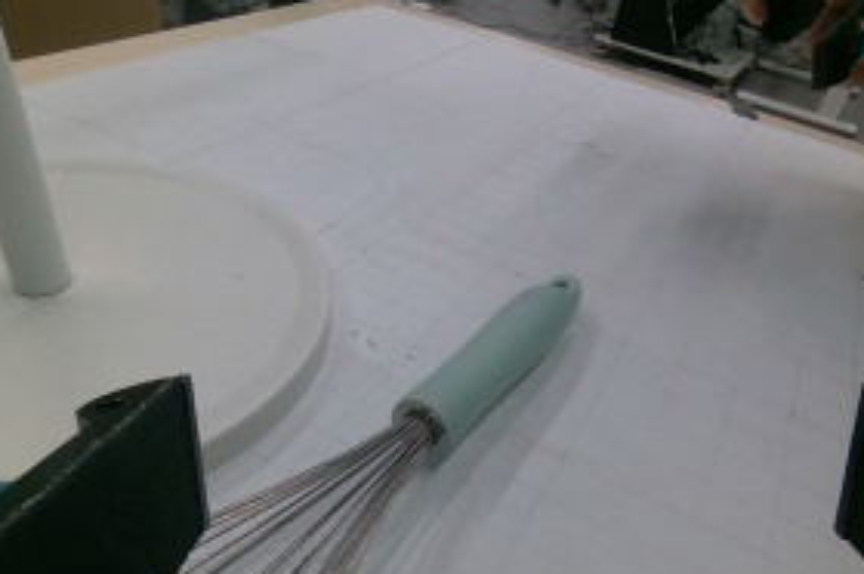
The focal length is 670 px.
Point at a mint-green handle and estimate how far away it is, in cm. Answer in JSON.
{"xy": [455, 396], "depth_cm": 21.1}
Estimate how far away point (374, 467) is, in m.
0.201
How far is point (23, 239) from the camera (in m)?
0.226
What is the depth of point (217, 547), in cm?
18.5
